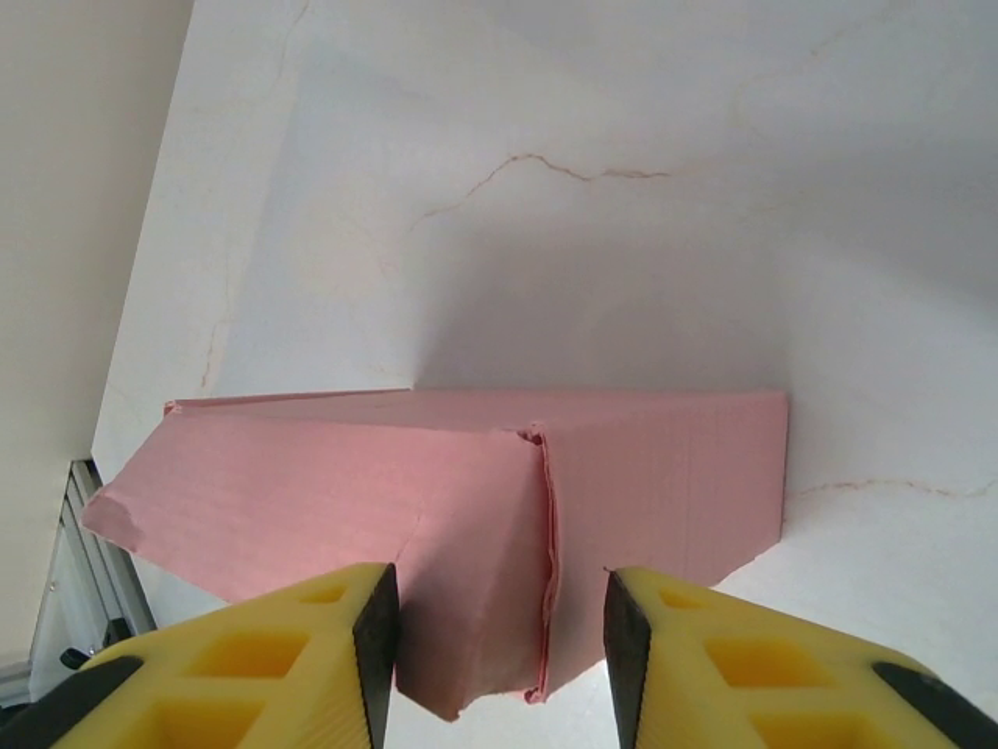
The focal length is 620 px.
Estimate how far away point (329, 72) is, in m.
0.332
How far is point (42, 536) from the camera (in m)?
0.666
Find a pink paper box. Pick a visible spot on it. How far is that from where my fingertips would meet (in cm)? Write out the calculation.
Where the fingertips would meet: at (504, 593), depth ≈ 9.4 cm
Pink paper box: at (504, 500), depth ≈ 8.8 cm
Forward = object depth - fingertip depth = 8.8 - 9.4 = -0.6 cm
Right of the fingertips ≈ 0.0 cm
Down from the fingertips ≈ -1.6 cm
Distance = √(forward² + right² + down²) = √((-0.6)² + 0.0² + (-1.6)²) = 1.7 cm
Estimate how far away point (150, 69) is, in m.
0.521
